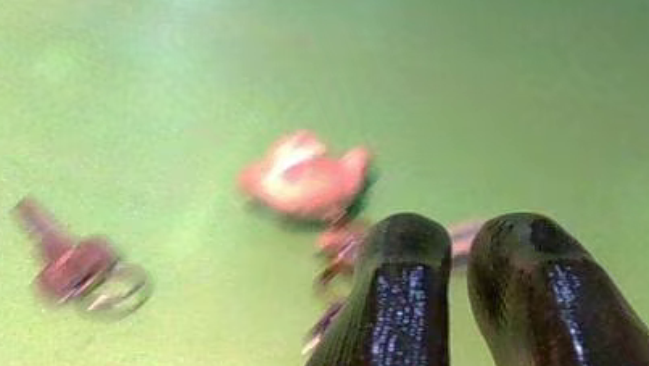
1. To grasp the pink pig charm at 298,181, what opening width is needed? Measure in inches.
~1.7in.
